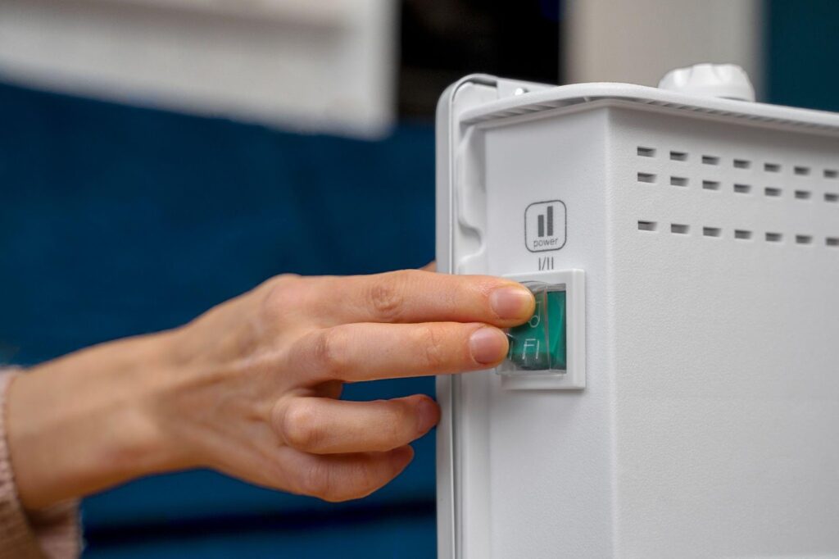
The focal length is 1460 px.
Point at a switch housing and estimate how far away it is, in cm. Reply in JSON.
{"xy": [550, 335], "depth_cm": 44.2}
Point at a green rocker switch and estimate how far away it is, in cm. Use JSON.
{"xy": [540, 334], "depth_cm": 44.6}
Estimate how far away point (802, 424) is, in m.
0.464
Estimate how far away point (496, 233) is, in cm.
46.7
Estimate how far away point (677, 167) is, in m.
0.447
